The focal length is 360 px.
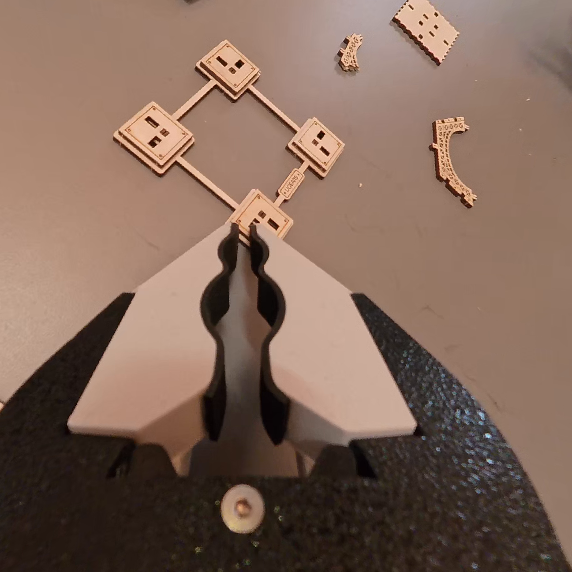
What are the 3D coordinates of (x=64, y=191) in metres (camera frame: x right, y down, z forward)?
(-0.085, -0.036, 0.124)

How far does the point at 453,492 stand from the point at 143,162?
14.4 centimetres

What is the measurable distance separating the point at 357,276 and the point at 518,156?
0.188 m

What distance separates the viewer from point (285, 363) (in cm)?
7.8

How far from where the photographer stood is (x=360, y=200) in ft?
0.641

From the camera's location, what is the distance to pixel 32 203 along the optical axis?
11.9 cm

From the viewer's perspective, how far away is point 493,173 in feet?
0.843

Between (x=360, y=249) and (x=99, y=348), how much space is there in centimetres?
14.0

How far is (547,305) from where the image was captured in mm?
248

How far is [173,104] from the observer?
154mm

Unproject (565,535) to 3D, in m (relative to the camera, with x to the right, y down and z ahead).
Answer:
(0.139, 0.125, 0.207)

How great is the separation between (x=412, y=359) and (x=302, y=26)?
0.211 meters

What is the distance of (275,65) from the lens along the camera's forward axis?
0.618 feet

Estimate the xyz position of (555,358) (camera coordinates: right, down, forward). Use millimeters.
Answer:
(159, 42, 238)

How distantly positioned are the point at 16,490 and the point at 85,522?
0.016m

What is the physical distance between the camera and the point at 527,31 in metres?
0.336

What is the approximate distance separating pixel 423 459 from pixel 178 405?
4.4 centimetres

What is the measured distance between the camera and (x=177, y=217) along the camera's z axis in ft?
0.472
